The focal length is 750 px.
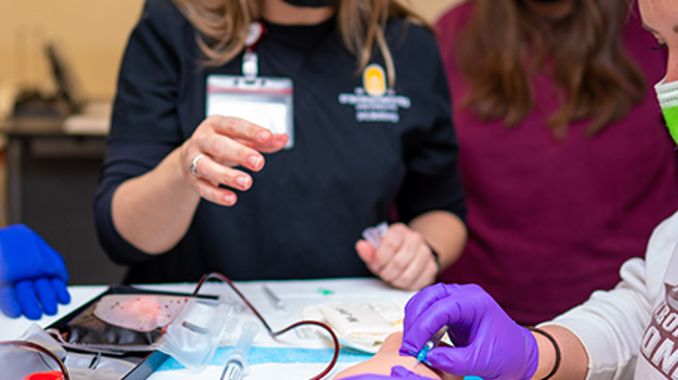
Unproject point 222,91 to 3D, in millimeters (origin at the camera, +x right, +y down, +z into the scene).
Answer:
(-242, -204, 1540)

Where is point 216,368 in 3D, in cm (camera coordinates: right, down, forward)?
(-17, 24, 102)

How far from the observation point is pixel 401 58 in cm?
168

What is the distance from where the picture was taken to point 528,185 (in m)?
1.91

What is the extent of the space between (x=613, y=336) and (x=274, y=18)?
970 mm

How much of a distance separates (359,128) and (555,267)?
2.20ft

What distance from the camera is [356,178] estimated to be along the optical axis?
1.56 m

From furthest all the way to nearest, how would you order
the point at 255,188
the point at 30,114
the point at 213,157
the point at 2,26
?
the point at 2,26 → the point at 30,114 → the point at 255,188 → the point at 213,157

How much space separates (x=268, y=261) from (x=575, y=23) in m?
1.08

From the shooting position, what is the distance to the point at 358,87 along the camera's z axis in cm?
161

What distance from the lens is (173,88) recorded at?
5.11ft

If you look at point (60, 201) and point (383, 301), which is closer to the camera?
point (383, 301)

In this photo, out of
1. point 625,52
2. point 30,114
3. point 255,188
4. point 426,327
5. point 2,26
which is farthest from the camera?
point 2,26

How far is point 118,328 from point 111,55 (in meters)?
8.36

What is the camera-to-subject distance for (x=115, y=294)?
126 centimetres

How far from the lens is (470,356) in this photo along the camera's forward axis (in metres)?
0.91

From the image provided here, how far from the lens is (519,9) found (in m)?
2.03

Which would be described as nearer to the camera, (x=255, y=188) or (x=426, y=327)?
(x=426, y=327)

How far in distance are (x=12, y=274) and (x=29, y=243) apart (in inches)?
2.4

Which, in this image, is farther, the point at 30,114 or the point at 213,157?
the point at 30,114

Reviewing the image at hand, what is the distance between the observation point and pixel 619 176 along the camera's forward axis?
6.28 ft

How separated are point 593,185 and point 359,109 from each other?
0.69 metres

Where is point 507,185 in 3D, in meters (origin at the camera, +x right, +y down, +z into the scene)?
(0.43, -0.01, 1.93)
